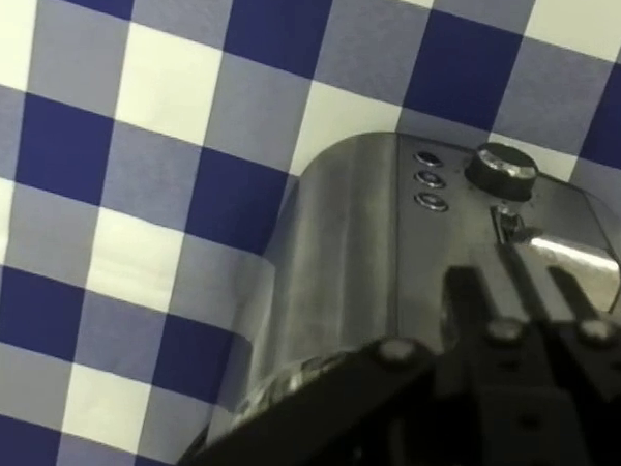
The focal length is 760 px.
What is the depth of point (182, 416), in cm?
38.9
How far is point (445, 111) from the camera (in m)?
0.327
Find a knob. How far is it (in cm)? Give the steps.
Position in the image: (501, 169)
Endpoints: (473, 156), (532, 185)
Size in the image = sqrt((532 - 473)^2 + (185 - 156)^2) = 66 px
Actual size ≈ 2.4 cm
Distance = focal length * actual size / size in the image = 760 * 2.4 / 66 = 27.6 cm
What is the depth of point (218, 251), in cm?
35.6
